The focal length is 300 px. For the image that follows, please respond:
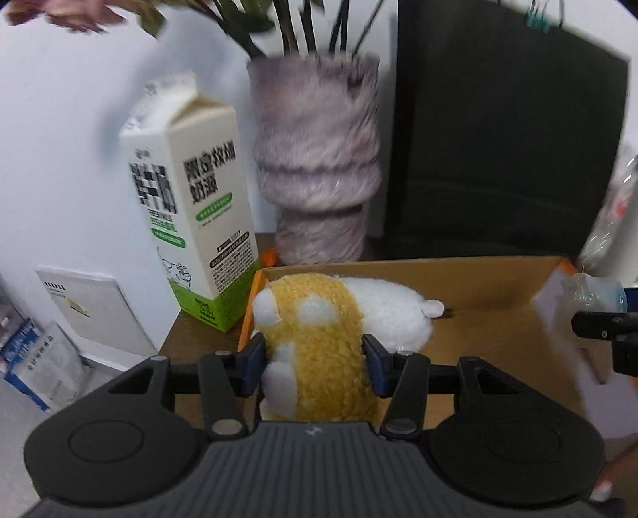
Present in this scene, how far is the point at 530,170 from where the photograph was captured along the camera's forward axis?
0.757 feet

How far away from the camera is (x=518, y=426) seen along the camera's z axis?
50 millimetres

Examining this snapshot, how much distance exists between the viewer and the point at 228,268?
259mm

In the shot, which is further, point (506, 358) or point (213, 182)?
point (506, 358)

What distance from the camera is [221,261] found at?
0.814 feet

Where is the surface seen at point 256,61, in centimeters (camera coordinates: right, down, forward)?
(-5.1, -17.4, 20.5)

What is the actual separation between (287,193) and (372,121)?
105mm

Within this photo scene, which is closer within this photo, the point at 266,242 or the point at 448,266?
the point at 448,266

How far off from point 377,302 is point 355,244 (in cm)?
18.9

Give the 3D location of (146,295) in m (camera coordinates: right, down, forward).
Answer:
(-0.394, 0.068, 0.608)

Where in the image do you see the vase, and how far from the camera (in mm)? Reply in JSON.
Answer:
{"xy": [317, 159], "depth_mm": 243}

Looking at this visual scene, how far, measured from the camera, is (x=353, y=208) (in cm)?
30.9

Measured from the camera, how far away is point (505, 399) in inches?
2.39

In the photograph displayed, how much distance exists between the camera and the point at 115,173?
1.359 feet

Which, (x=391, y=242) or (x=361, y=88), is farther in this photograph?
(x=391, y=242)

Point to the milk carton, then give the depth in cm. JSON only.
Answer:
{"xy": [191, 207], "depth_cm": 20.2}

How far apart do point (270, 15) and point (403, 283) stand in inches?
10.48

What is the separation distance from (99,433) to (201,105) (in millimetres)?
207

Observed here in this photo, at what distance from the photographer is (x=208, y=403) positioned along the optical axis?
0.222 feet
